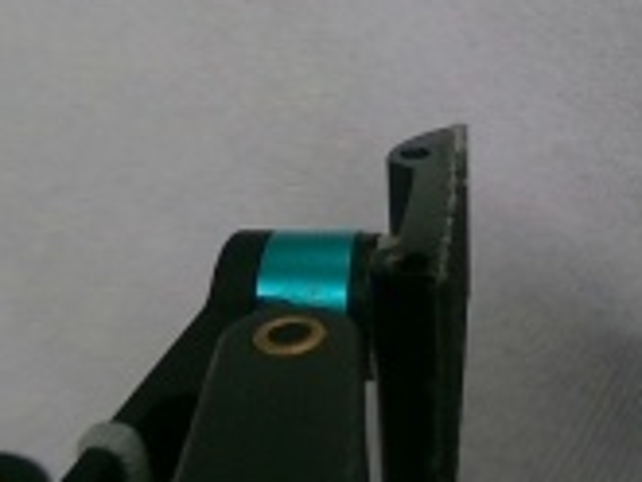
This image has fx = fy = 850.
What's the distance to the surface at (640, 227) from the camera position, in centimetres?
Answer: It's 13 cm away.
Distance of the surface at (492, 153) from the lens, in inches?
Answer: It's about 6 in away.
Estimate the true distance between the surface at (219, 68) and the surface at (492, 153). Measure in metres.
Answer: Roughly 0.06 m in a straight line.
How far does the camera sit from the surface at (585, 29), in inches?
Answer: 6 in from the camera.
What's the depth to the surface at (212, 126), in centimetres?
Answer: Approximately 17 cm.
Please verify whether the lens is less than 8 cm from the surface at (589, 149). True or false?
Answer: false
